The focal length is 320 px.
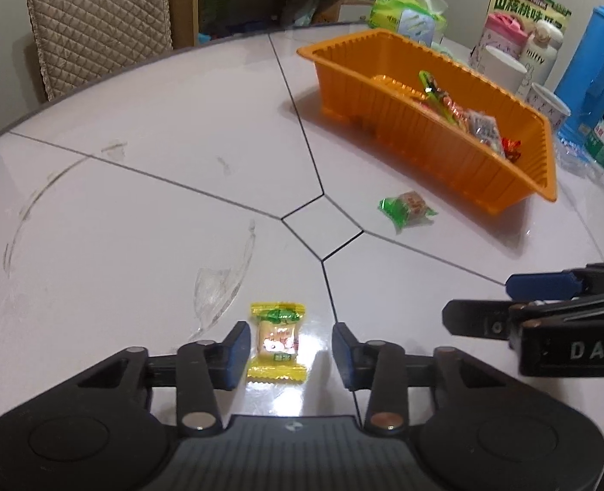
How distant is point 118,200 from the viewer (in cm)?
22.9

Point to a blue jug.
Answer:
(599,60)

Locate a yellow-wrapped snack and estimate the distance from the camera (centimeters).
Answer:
(277, 342), 17.1 centimeters

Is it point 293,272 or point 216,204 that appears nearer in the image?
point 293,272

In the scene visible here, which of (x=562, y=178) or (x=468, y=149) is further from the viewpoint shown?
(x=562, y=178)

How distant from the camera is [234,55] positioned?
397mm

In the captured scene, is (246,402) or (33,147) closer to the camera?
(246,402)

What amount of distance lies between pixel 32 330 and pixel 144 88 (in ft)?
0.998

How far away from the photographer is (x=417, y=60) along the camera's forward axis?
37.1 cm

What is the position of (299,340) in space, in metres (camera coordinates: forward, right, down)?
(0.188, -0.002, 0.057)

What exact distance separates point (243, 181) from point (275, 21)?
126.8 centimetres

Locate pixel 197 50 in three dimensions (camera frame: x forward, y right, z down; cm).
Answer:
(40.1, -15.4, -29.3)

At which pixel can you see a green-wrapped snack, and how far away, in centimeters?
(406, 206), 23.9 centimeters

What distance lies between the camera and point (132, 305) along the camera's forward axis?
184 millimetres

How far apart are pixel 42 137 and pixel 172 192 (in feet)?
0.701

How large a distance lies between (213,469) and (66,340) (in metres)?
0.181

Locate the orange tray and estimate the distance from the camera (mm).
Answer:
(431, 133), 254 mm

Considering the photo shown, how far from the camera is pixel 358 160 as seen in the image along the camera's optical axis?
289 mm

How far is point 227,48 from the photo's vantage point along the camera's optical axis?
1.351ft

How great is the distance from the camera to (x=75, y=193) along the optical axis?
8.93 inches

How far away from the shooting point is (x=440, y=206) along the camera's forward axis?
0.888 feet
